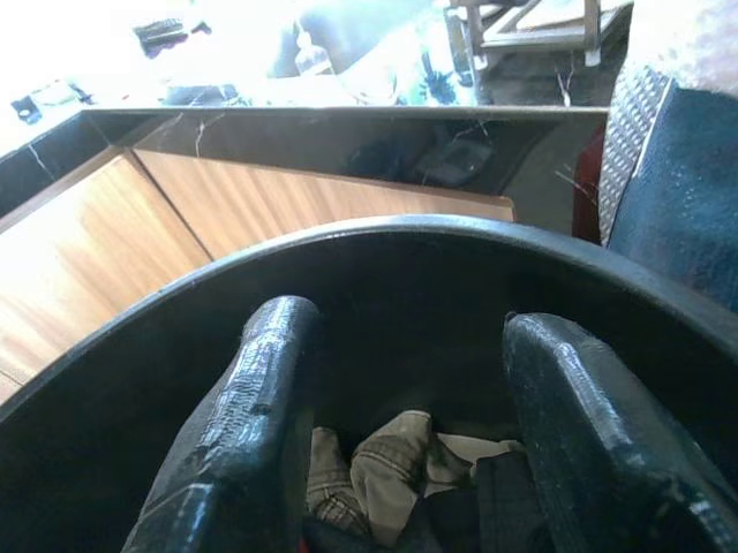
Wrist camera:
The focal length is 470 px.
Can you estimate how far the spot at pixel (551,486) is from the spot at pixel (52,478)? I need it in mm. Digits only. 218
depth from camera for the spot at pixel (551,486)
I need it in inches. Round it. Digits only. 3
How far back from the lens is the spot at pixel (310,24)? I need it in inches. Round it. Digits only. 40
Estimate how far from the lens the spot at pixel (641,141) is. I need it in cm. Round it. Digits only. 26
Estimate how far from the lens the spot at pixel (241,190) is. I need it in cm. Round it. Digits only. 84
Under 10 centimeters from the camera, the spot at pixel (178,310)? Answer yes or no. no
